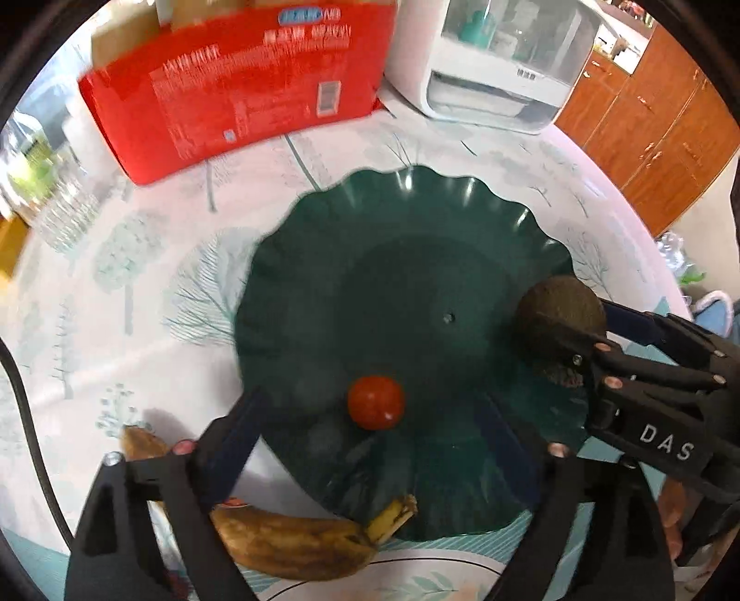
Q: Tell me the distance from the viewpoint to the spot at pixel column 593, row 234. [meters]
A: 0.245 meters
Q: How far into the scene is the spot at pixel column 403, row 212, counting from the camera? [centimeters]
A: 19.2 centimeters
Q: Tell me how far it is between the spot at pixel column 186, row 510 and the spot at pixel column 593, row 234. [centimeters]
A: 39.0 centimeters
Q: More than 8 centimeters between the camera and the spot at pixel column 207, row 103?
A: yes
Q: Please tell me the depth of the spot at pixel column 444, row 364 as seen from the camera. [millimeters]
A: 157 millimeters
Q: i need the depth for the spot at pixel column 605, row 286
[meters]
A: 0.214 meters
